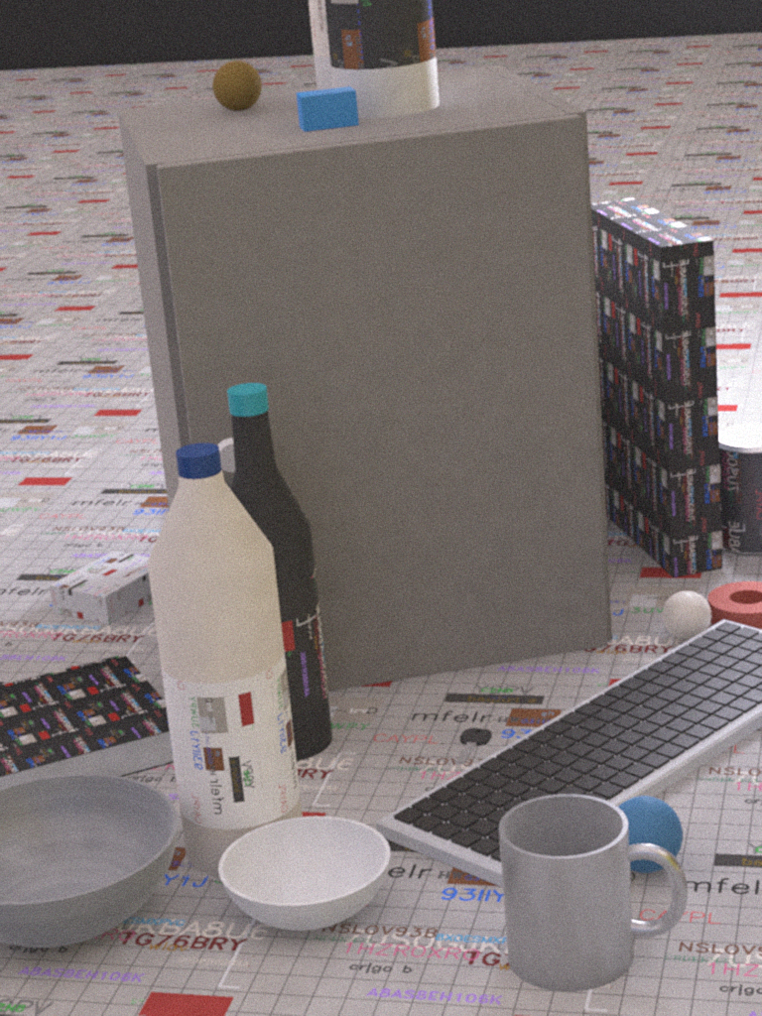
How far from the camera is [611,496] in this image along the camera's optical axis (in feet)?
6.768

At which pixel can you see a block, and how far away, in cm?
[327, 109], 166.9 cm

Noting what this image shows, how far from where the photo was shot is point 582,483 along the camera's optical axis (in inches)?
68.57

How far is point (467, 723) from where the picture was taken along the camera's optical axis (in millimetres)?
1686

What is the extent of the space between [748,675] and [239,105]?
25.42 inches

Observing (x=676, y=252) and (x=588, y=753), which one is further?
(x=676, y=252)

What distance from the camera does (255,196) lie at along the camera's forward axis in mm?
1606

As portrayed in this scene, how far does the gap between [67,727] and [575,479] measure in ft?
1.534

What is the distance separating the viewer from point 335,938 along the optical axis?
140.4 cm

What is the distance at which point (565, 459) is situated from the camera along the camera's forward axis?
1731mm

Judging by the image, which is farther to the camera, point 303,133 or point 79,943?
point 303,133

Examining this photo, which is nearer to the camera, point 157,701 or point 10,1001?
point 10,1001

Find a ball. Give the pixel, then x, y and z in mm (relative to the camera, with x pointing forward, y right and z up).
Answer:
(237, 85), at (1765, -122, 360)

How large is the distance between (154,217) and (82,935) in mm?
558

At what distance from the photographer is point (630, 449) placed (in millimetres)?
1985

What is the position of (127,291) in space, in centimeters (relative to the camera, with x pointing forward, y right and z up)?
(312.3, -38.2, 32.7)

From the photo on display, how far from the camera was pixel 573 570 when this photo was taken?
1.767 meters

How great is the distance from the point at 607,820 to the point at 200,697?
296mm

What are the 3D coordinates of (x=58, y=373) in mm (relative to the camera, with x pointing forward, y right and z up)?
(2739, -427, 178)
